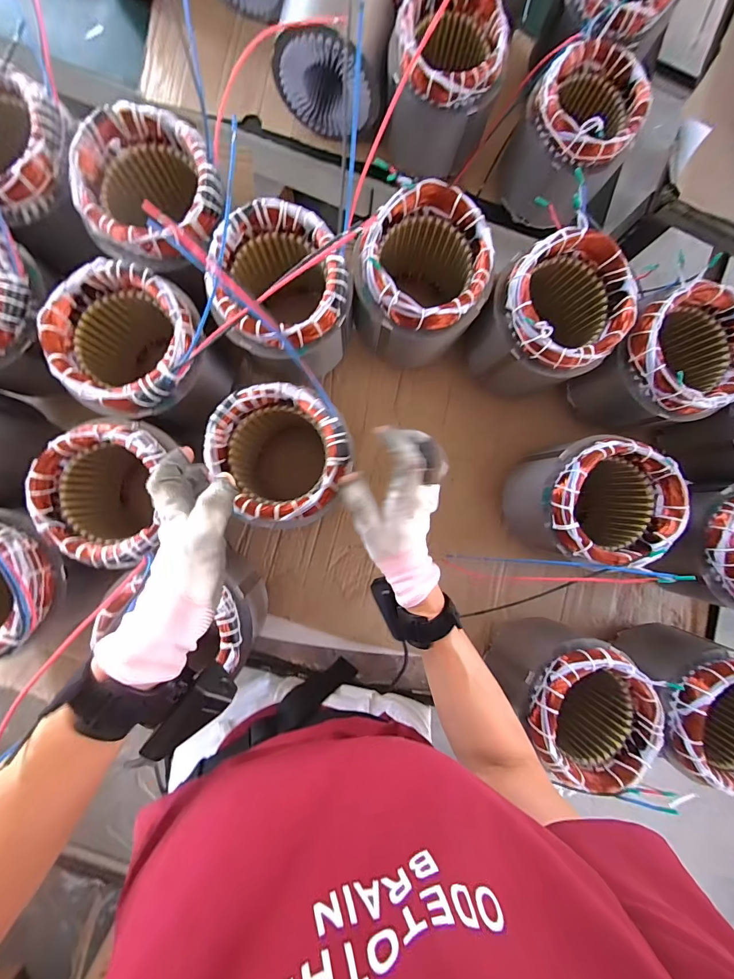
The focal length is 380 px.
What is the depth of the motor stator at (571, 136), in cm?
56.2
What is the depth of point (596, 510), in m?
0.425
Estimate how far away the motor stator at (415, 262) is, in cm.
46.6
